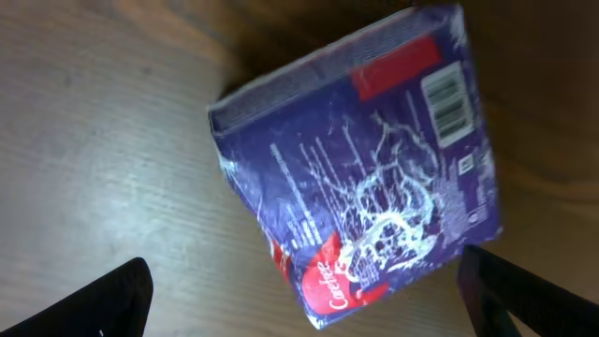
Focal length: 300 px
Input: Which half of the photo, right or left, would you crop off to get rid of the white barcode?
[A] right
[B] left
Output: [A]
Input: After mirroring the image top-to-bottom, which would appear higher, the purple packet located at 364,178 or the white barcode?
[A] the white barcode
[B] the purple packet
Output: [B]
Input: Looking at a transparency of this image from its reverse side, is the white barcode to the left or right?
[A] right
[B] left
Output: [B]
